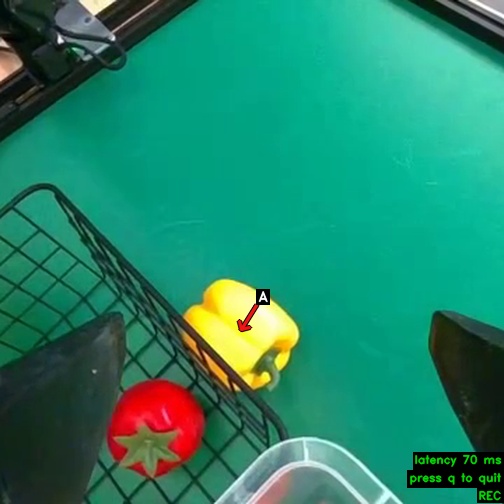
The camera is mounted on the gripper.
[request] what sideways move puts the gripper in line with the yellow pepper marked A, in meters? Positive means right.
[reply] -0.012
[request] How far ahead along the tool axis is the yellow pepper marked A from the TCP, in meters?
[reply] 0.194
